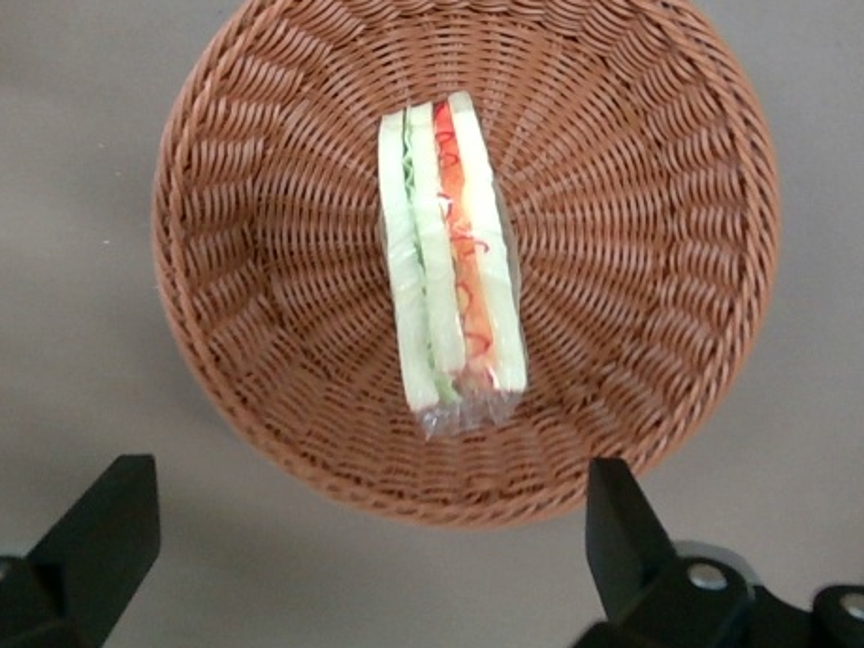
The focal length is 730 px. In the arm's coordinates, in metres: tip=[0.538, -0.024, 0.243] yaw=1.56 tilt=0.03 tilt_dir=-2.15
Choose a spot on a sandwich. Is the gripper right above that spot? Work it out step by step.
Sandwich: pixel (450, 266)
Spot straight below the gripper: (407, 316)
Error right in the picture ≈ 0.018 m
Error up in the picture ≈ 0.018 m
Picture right, in the arm's axes = (cos(yaw), sin(yaw)) = (cos(1.56), sin(1.56)) = (0.011, 1.000)
Picture up, in the arm's axes = (-sin(yaw), cos(yaw)) = (-1.000, 0.011)
Move = error right × picture right + error up × picture up = 0.018 × (0.011, 1.000) + 0.018 × (-1.000, 0.011) = (-0.018, 0.018) m
Goal = tip + move = (0.538, -0.024) + (-0.018, 0.018) = (0.520, -0.006) m
Distance to move = √((-0.018)² + 0.018²) = 0.025 m
Lined up (within 0.02 m)? 0.025 ≥ 0.02, so no
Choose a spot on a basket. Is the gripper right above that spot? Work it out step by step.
Basket: pixel (654, 149)
Spot straight below the gripper: (407, 316)
Error right in the picture ≈ 0.122 m
Error up in the picture ≈ 0.061 m
Picture right, in the arm's axes = (cos(yaw), sin(yaw)) = (cos(1.56), sin(1.56)) = (0.011, 1.000)
Picture up, in the arm's axes = (-sin(yaw), cos(yaw)) = (-1.000, 0.011)
Move = error right × picture right + error up × picture up = 0.122 × (0.011, 1.000) + 0.061 × (-1.000, 0.011) = (-0.060, 0.123) m
Goal = tip + move = (0.538, -0.024) + (-0.060, 0.123) = (0.478, 0.099) m
Distance to move = √((-0.060)² + 0.123²) = 0.137 m
Lined up (within 0.02 m)? 0.137 ≥ 0.02, so no
